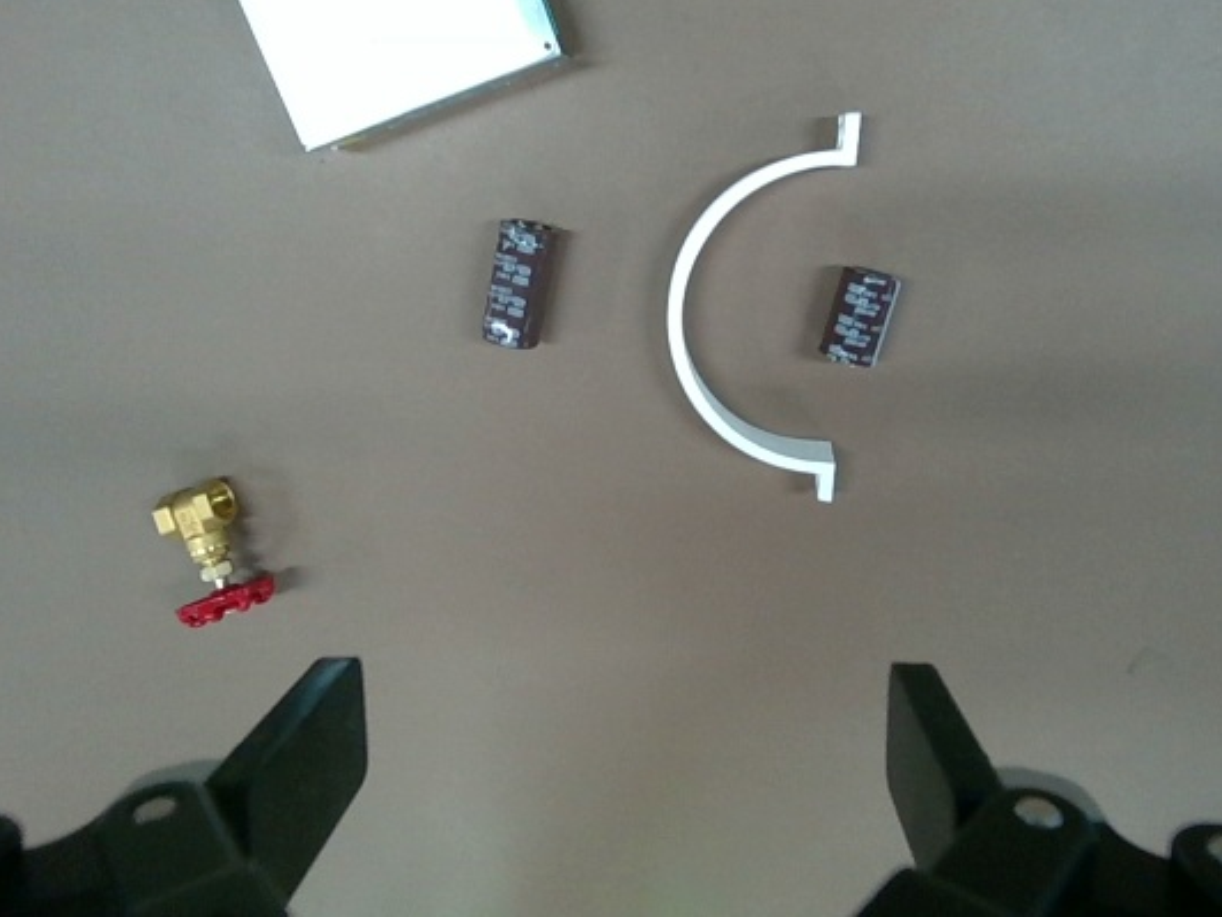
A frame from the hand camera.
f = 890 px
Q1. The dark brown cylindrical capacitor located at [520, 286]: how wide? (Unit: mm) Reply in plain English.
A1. The width across the dark brown cylindrical capacitor located at [520, 286] works out to 28 millimetres.

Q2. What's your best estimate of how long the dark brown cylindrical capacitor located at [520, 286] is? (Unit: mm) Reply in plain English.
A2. Taking its longest dimension, the dark brown cylindrical capacitor located at [520, 286] measures about 63 millimetres.

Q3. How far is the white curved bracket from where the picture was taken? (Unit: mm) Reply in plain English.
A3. From the lens, the white curved bracket is about 473 millimetres away.

